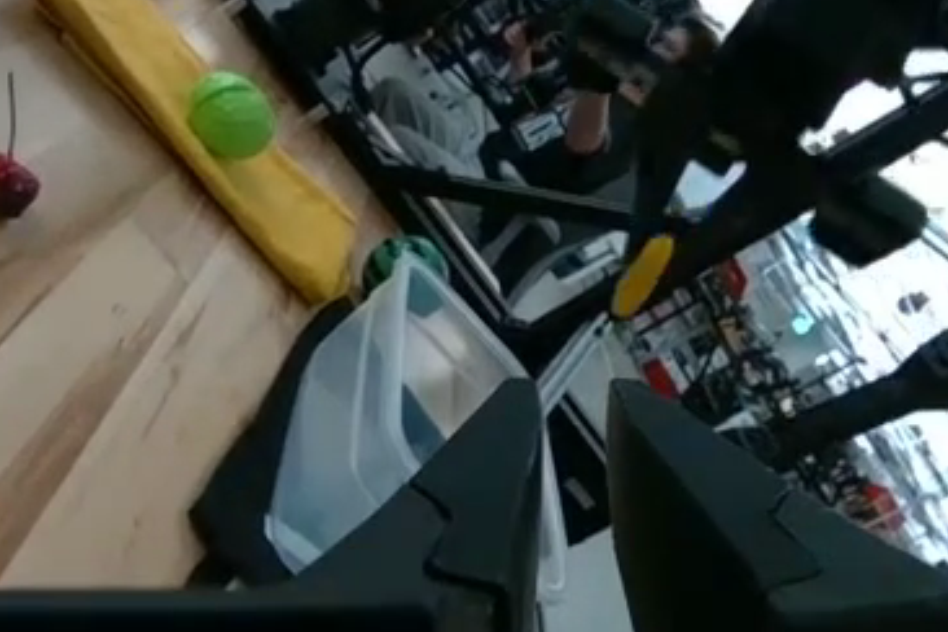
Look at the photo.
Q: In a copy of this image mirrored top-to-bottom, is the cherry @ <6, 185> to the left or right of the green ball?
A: Left.
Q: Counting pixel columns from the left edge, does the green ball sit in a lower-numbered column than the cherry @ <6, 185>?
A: No.
